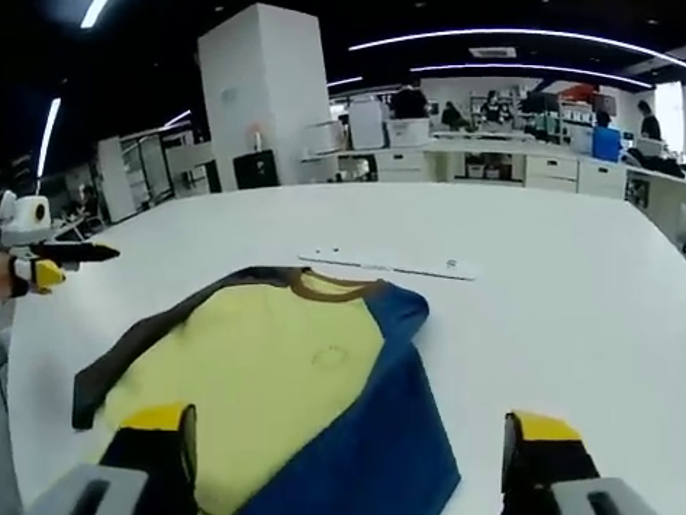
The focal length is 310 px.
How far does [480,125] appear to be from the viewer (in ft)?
16.09

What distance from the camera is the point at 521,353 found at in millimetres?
245

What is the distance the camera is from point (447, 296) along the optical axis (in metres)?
0.36

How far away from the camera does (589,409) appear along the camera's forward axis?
0.16 metres

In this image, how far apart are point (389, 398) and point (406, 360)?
4.1 centimetres

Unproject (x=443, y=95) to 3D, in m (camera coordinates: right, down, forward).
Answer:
(2.085, -3.438, 5.537)

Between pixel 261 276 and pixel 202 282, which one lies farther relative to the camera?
pixel 202 282

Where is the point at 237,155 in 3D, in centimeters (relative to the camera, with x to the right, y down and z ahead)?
(-110.9, -107.4, 295.4)

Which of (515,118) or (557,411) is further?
(515,118)

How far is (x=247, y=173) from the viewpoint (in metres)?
2.72

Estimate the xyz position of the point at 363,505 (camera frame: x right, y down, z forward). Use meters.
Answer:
(0.012, 0.144, 0.135)

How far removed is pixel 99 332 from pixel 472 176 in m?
4.88

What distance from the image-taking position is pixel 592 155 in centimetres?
168.8

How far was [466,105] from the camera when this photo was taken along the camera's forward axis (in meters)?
5.38

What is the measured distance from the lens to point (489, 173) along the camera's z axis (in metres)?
4.23

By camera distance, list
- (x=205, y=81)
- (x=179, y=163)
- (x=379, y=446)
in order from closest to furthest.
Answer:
(x=379, y=446) < (x=205, y=81) < (x=179, y=163)

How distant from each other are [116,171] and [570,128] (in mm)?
7238

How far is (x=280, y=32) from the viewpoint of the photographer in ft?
7.99

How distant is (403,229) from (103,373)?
555 mm

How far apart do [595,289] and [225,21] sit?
3641mm

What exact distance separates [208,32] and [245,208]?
3.05m

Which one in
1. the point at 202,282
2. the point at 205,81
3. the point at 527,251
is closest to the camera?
the point at 527,251
